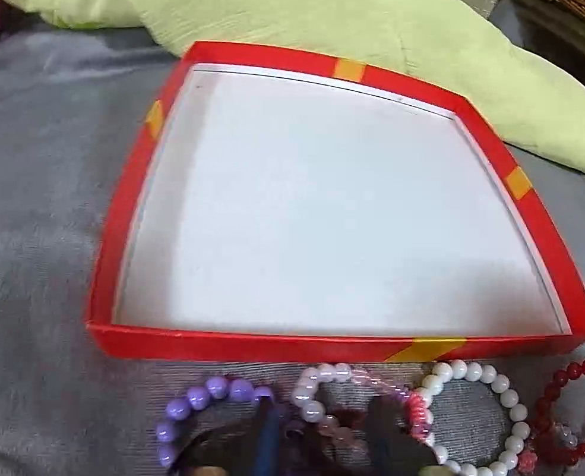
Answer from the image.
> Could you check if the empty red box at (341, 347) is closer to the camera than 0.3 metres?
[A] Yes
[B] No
[A]
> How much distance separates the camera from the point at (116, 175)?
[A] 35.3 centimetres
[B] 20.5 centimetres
[B]
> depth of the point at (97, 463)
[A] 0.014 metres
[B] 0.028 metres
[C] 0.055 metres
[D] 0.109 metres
[D]
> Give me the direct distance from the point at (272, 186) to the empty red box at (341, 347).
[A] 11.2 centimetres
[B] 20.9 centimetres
[A]
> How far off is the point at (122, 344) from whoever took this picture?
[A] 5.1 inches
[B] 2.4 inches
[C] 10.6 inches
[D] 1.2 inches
[A]
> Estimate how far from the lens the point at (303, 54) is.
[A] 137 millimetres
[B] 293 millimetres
[B]
